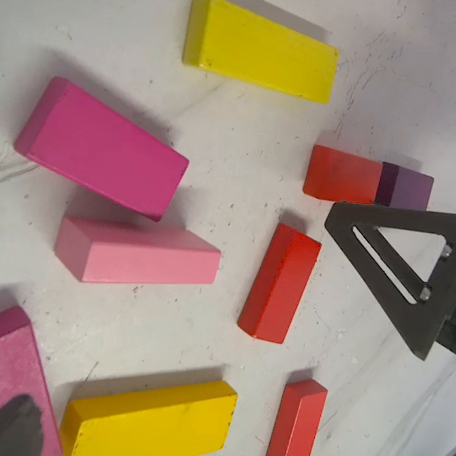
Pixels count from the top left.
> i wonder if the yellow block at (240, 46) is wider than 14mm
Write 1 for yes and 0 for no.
1
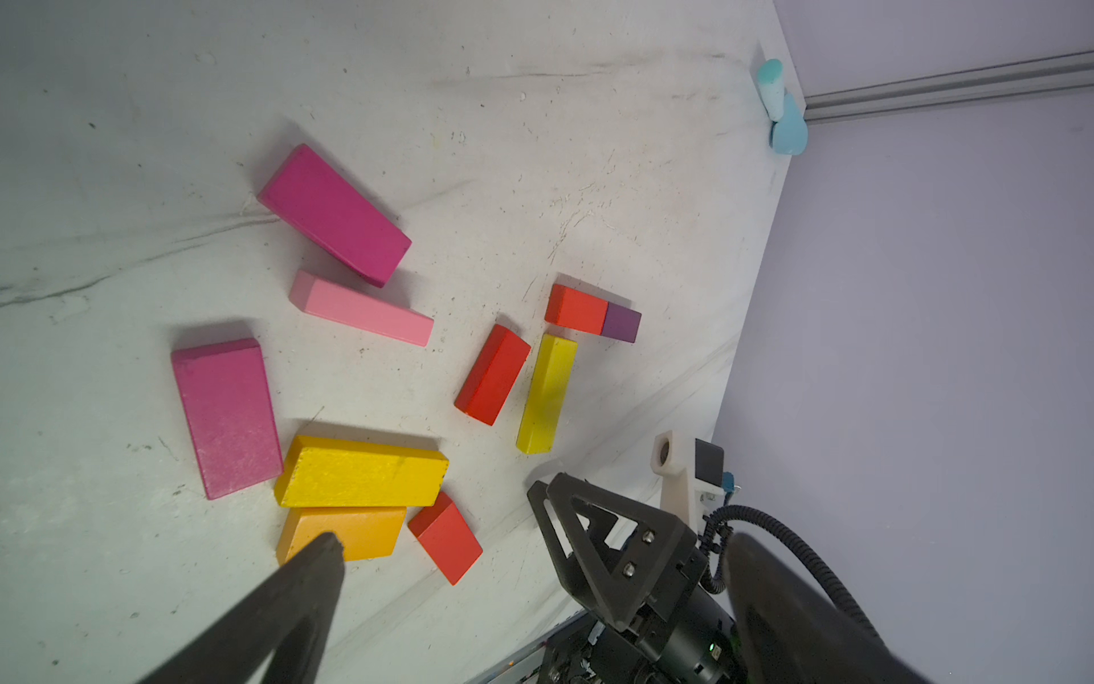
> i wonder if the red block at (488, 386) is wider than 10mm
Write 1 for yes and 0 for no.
1
